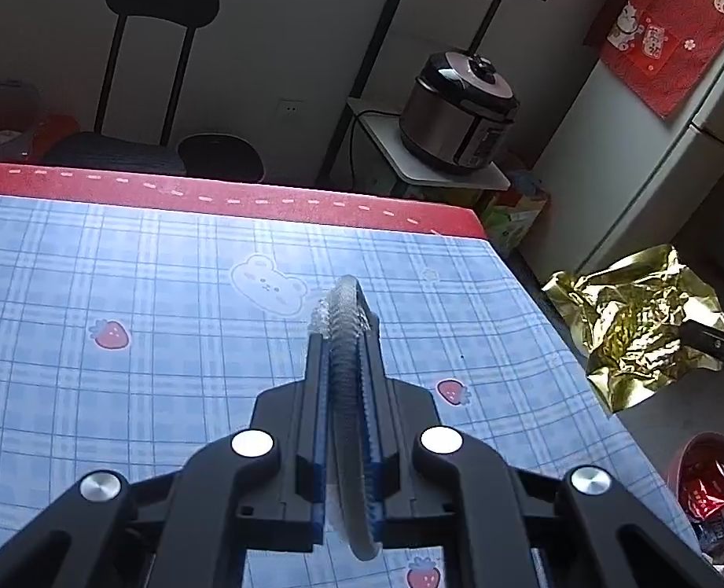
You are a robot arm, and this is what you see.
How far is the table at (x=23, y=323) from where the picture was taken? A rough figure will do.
29 centimeters
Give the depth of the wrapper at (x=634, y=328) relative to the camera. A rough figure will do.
34 centimeters
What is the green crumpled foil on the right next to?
The foil is gold, not green; it's next to the blue checked table.
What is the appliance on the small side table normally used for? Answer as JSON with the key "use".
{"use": "cooking food"}
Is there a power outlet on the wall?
Yes, there is.
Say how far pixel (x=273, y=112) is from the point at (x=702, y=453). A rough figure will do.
130 centimeters
